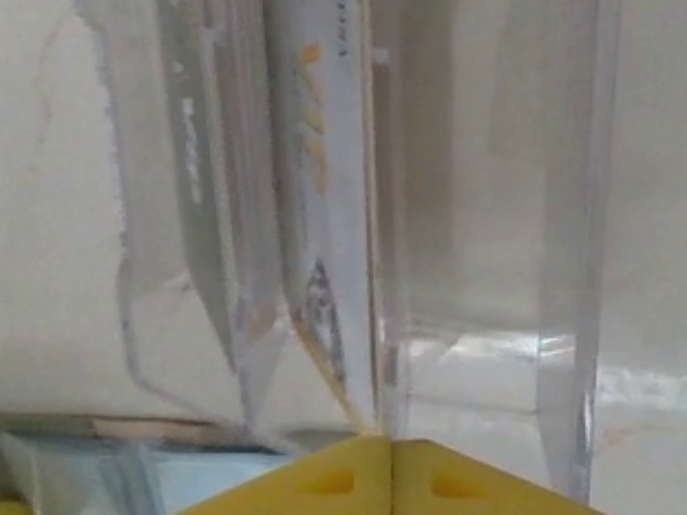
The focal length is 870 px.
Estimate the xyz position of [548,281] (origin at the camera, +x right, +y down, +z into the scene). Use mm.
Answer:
(45, 5, 188)

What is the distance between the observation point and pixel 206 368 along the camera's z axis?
24.7cm

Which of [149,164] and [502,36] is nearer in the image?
[502,36]

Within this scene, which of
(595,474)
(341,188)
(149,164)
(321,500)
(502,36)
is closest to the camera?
(321,500)

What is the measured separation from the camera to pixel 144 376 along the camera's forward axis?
0.850ft

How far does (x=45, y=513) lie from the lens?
0.300 metres

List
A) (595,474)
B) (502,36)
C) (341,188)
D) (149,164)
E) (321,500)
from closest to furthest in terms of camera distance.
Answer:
(321,500) → (341,188) → (502,36) → (595,474) → (149,164)

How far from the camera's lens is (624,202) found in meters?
0.173

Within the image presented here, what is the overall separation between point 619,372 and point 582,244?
3.1 centimetres

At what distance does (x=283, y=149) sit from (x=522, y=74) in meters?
0.050

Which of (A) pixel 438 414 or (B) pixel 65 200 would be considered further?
(B) pixel 65 200

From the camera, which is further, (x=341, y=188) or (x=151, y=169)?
(x=151, y=169)

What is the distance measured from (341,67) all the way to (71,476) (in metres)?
0.199

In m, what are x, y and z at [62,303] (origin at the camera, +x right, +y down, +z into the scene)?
(-0.082, 0.013, 0.262)

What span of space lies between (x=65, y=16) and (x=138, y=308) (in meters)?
0.082

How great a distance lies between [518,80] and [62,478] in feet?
0.655

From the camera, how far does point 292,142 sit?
0.532 ft

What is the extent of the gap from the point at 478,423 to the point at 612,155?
7.6cm

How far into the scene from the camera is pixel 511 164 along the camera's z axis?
18.0cm

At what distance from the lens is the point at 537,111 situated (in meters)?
0.173

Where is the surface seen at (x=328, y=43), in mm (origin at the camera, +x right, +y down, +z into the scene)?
(-2, -34, 137)

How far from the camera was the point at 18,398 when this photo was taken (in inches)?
11.47

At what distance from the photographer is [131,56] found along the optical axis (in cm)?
21.3
